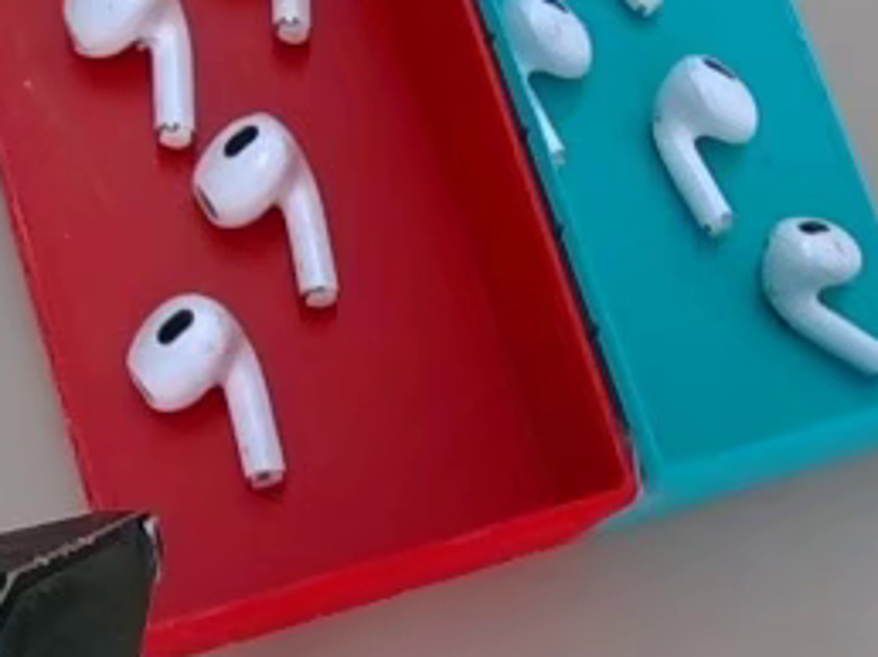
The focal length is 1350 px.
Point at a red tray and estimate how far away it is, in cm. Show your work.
Pixel: (450, 430)
Edge pixels: (0, 177), (480, 34)
Span in pixels = sqrt((480 - 0)^2 + (177 - 34)^2) = 501 px
True span ≈ 7.9 cm
Depth = focal length * true span / span in pixels = 1350 * 7.9 / 501 = 21.3 cm
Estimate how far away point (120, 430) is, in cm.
20.7
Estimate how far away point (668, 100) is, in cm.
24.3
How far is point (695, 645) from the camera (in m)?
0.22
